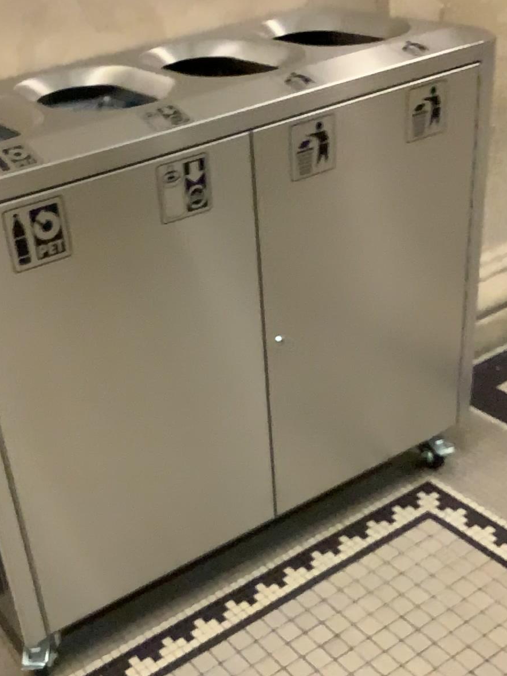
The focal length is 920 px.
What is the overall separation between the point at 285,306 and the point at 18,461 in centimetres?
59

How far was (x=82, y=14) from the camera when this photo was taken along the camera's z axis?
1.94 metres

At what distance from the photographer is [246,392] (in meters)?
1.80

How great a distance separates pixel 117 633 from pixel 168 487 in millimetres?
361

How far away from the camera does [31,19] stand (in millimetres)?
1877

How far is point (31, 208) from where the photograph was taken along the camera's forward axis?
1.39 meters

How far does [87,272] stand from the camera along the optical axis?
4.86ft

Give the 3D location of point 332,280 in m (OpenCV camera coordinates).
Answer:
(0.16, -0.11, 1.87)

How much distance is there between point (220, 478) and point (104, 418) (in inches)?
12.9

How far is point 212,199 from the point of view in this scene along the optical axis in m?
1.58

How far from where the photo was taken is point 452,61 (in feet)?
6.38

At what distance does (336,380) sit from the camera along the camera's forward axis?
198cm

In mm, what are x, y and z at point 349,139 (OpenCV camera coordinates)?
(177, -368, 1749)

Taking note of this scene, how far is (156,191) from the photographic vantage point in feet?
4.95

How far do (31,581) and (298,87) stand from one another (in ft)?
3.43

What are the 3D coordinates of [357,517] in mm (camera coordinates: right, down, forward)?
(244, 420, 2157)
